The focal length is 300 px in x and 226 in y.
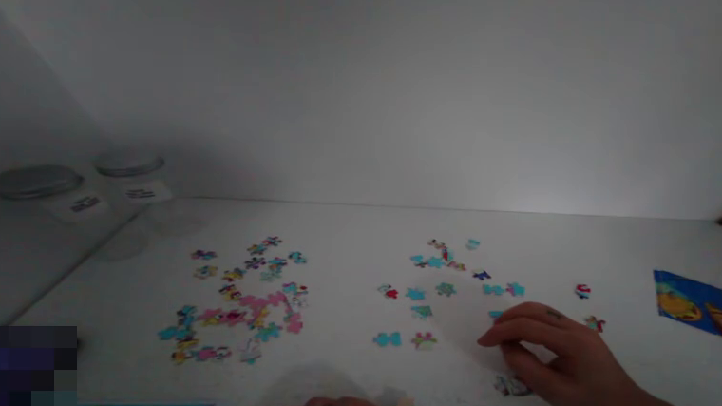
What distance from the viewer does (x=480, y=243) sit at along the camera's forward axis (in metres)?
0.377

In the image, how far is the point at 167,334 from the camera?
0.277 m

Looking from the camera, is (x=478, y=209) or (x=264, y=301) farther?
(x=478, y=209)

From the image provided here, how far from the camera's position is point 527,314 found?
193mm

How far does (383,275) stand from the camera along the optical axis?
33.3 centimetres

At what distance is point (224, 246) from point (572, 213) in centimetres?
49.0

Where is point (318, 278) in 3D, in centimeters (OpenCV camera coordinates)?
(-4.5, 11.4, 33.2)

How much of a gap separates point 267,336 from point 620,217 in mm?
533

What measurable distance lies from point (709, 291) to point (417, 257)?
37.7cm

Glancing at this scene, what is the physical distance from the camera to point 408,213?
1.421 ft

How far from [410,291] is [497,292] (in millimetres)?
101

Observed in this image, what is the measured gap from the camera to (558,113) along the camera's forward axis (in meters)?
0.419

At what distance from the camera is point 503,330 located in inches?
7.69

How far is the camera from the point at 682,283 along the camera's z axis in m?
0.302

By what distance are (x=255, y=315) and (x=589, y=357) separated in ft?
0.950

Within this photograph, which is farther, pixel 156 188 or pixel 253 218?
pixel 253 218

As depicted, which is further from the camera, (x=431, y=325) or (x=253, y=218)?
(x=253, y=218)

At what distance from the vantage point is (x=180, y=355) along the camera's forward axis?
0.258m

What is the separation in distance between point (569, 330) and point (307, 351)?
220mm

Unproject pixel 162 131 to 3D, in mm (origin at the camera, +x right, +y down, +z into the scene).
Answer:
(-195, -91, 362)

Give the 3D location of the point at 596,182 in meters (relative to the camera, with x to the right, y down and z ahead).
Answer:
(0.356, -0.043, 0.407)
